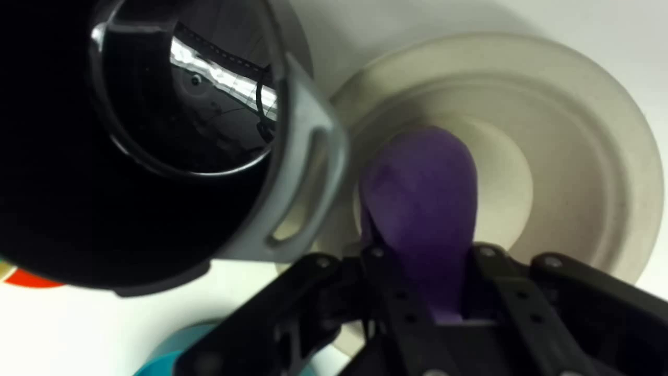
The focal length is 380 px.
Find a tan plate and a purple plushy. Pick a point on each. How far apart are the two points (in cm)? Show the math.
Tan plate: at (590, 125), depth: about 14.9 cm
Purple plushy: at (423, 183), depth: about 13.5 cm
Difference in the image plane: about 7.1 cm
Depth difference = 14.9 - 13.5 = 1.4 cm
Distance = sqrt(difference in the image plane^2 + depth difference^2) = sqrt(7.1^2 + 1.4^2) = 7.2 cm
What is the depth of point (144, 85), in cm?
17.4
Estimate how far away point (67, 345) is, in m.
0.233
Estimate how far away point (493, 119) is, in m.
0.168
